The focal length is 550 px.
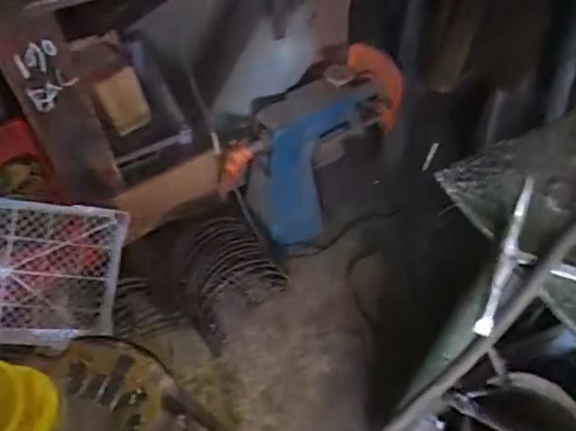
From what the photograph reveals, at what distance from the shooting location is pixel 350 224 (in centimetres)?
153.4

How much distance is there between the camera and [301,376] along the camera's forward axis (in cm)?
132.1

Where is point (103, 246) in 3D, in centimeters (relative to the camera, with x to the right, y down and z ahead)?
(-37.2, 6.2, 110.1)

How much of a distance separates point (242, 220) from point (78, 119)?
0.488 metres

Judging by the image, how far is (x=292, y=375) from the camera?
1321 mm

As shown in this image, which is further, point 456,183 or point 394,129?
point 394,129

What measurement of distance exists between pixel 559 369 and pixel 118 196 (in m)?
1.094

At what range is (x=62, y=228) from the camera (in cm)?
107.2

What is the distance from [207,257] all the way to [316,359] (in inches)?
14.62

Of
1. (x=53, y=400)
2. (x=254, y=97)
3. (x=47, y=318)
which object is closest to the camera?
(x=53, y=400)

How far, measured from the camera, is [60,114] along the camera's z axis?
42.29 inches

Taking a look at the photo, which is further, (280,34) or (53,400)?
(280,34)

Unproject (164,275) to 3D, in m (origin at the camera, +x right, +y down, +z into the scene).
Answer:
(-0.309, 0.150, 1.373)

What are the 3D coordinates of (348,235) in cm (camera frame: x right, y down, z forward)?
(16.9, 5.6, 152.4)

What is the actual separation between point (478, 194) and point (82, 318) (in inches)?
34.22

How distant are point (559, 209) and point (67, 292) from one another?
0.910m

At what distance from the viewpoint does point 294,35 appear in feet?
3.762

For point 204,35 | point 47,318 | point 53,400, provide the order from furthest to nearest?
point 204,35 > point 47,318 > point 53,400

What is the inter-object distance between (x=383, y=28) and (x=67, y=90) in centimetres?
76.1

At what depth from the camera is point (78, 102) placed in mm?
1059

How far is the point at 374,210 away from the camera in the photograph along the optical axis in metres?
1.514

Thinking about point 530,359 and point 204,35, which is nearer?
point 530,359

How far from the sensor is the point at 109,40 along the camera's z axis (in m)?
1.448
